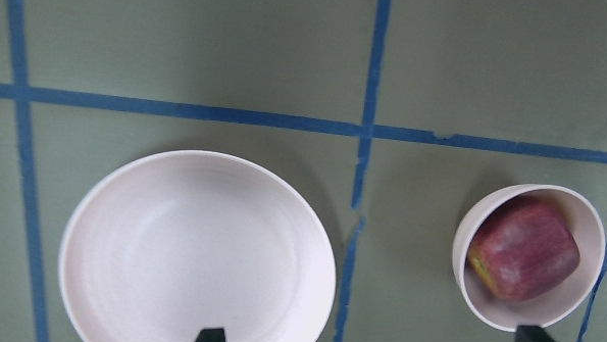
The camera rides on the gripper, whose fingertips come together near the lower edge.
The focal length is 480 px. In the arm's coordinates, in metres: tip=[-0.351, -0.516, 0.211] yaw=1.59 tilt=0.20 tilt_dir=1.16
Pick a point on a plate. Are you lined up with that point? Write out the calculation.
Plate: at (189, 240)
Where the gripper would land: (306, 200)
Gap right in the picture ≈ -0.089 m
Gap up in the picture ≈ -0.032 m
Picture right, in the arm's axes = (cos(yaw), sin(yaw)) = (cos(1.59), sin(1.59)) = (-0.019, 1.000)
Picture up, in the arm's axes = (-sin(yaw), cos(yaw)) = (-1.000, -0.019)
Move = gap right × picture right + gap up × picture up = -0.089 × (-0.019, 1.000) + (-0.032) × (-1.000, -0.019) = (0.034, -0.088) m
Target = tip + move = (-0.351, -0.516) + (0.034, -0.088) = (-0.317, -0.604) m
Length of the move = √(0.034² + (-0.088)²) = 0.094 m
Lined up (within 0.02 m)? 0.094 ≥ 0.02, so no
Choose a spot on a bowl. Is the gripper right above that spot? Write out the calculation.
Bowl: at (547, 308)
Where the gripper would land: (306, 200)
Gap right in the picture ≈ 0.194 m
Gap up in the picture ≈ -0.102 m
Picture right, in the arm's axes = (cos(yaw), sin(yaw)) = (cos(1.59), sin(1.59)) = (-0.019, 1.000)
Picture up, in the arm's axes = (-sin(yaw), cos(yaw)) = (-1.000, -0.019)
Move = gap right × picture right + gap up × picture up = 0.194 × (-0.019, 1.000) + (-0.102) × (-1.000, -0.019) = (0.098, 0.196) m
Target = tip + move = (-0.351, -0.516) + (0.098, 0.196) = (-0.253, -0.320) m
Length of the move = √(0.098² + 0.196²) = 0.219 m
Lined up (within 0.02 m)? 0.219 ≥ 0.02, so no
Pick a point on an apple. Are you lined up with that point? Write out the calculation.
Apple: at (522, 252)
Where the gripper would land: (306, 200)
Gap right in the picture ≈ 0.158 m
Gap up in the picture ≈ -0.044 m
Picture right, in the arm's axes = (cos(yaw), sin(yaw)) = (cos(1.59), sin(1.59)) = (-0.019, 1.000)
Picture up, in the arm's axes = (-sin(yaw), cos(yaw)) = (-1.000, -0.019)
Move = gap right × picture right + gap up × picture up = 0.158 × (-0.019, 1.000) + (-0.044) × (-1.000, -0.019) = (0.041, 0.159) m
Target = tip + move = (-0.351, -0.516) + (0.041, 0.159) = (-0.310, -0.357) m
Length of the move = √(0.041² + 0.159²) = 0.164 m
Lined up (within 0.02 m)? 0.164 ≥ 0.02, so no
